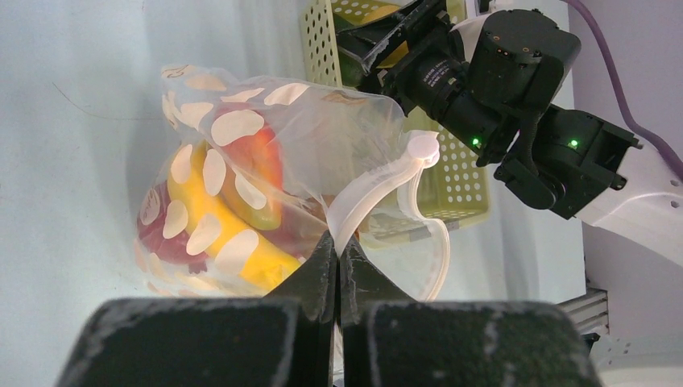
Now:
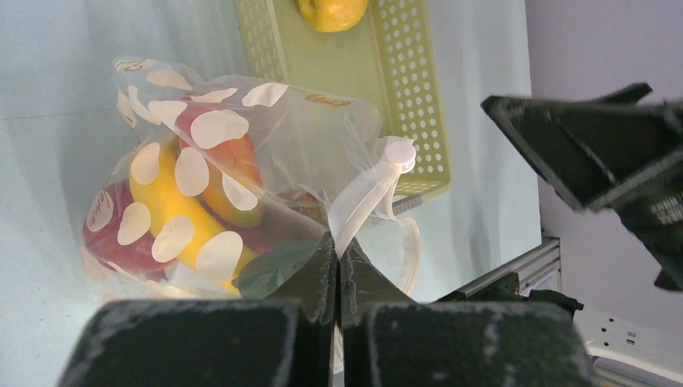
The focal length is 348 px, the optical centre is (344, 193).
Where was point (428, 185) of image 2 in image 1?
[465, 212]
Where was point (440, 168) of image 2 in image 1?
[478, 197]
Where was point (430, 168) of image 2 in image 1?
[468, 197]
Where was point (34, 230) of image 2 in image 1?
[102, 220]
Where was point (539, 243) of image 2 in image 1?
[583, 293]
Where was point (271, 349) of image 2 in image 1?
on the gripper
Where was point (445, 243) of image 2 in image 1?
[480, 279]
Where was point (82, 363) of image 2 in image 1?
on the gripper
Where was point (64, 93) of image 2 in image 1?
[143, 104]
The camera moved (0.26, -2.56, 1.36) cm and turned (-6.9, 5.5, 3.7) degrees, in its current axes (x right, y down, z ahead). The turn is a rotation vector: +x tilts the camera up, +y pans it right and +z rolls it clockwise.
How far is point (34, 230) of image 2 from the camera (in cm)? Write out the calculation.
Match in image 1: (102, 220)
Lens distortion: small
With the camera's turn undone = (102, 220) rotated by (6.9, -5.5, -3.7) degrees = (51, 196)
Disparity in y = 196 − 230 = -34 px
Pixels from centre = 196 − 193 = 3 px
Depth = (focal length × move down − pixels from centre × move ahead) / disparity = (348 × (-2.56) − 3 × 1.36) / (-34) = (-890.88 − 4.08) / (-34) = -894.96 / (-34) = 26.3 cm
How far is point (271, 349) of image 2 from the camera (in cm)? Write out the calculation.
Match in image 1: it moves with the camera, so can't triangulate
Depth by eye ≈ 3.1 cm
